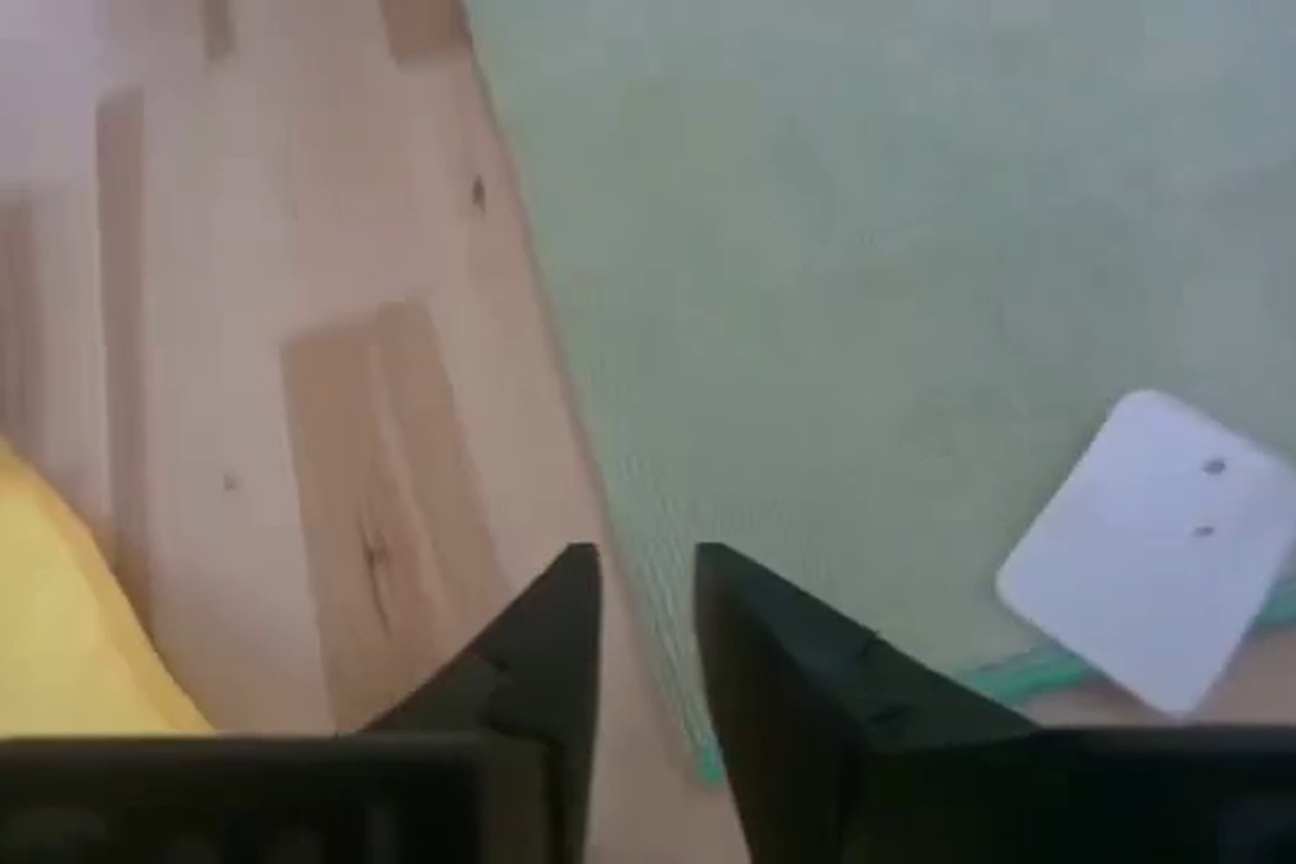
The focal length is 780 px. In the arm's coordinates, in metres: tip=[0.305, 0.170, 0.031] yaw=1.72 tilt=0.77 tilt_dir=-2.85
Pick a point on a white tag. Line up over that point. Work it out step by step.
White tag: at (1153, 553)
Where the gripper would land: (659, 626)
Gap right in the image ≈ 0.095 m
Gap up in the image ≈ 0.013 m
Image right, in the arm's axes = (cos(yaw), sin(yaw)) = (cos(1.72), sin(1.72)) = (-0.149, 0.989)
Image up, in the arm's axes = (-sin(yaw), cos(yaw)) = (-0.989, -0.149)
Move = gap right × image right + gap up × image up = 0.095 × (-0.149, 0.989) + 0.013 × (-0.989, -0.149) = (-0.027, 0.092) m
New position = tip + move = (0.305, 0.170) + (-0.027, 0.092) = (0.278, 0.262) m
Distance to move = √((-0.027)² + 0.092²) = 0.096 m
Lined up already (within 0.02 m)? 0.096 ≥ 0.02, so no
